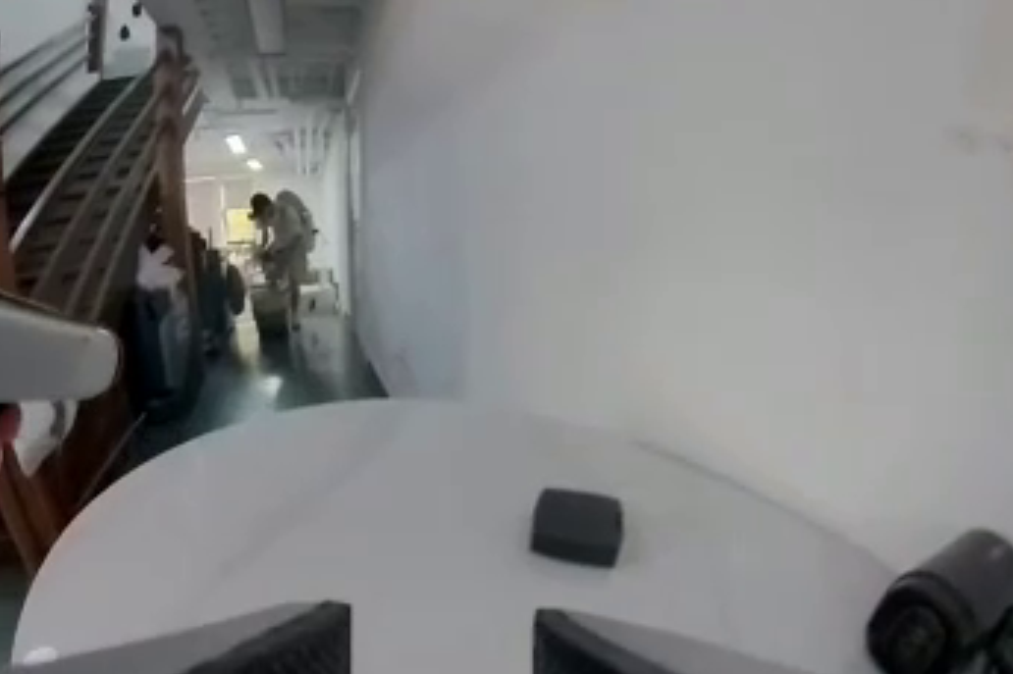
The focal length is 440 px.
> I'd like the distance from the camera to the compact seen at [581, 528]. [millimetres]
307 mm
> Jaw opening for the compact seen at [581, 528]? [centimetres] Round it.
6 cm
